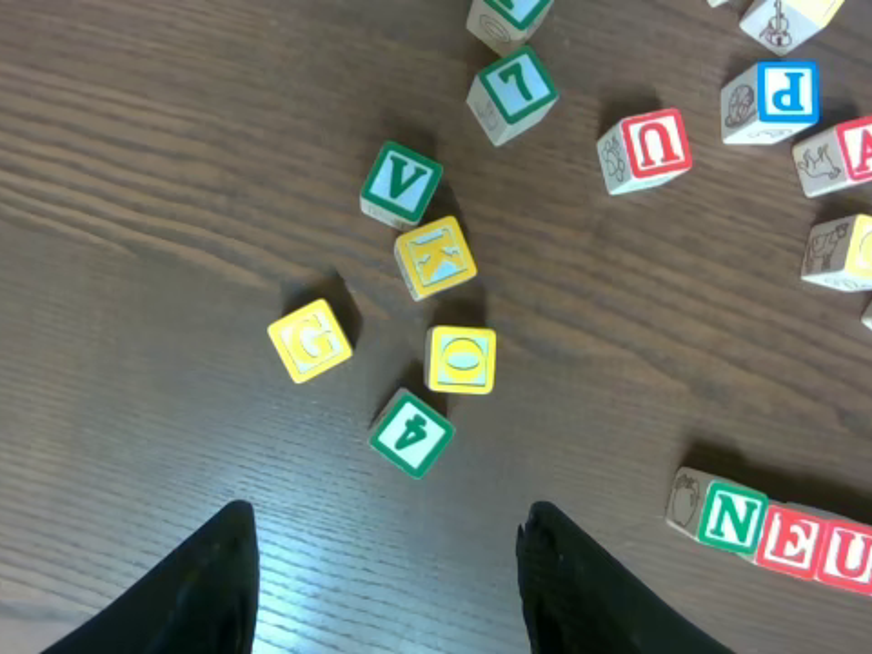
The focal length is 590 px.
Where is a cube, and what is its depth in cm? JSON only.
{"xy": [869, 148], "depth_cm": 28.0}
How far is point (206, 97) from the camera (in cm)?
30.2
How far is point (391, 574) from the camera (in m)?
0.299
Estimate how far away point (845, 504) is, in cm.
30.6
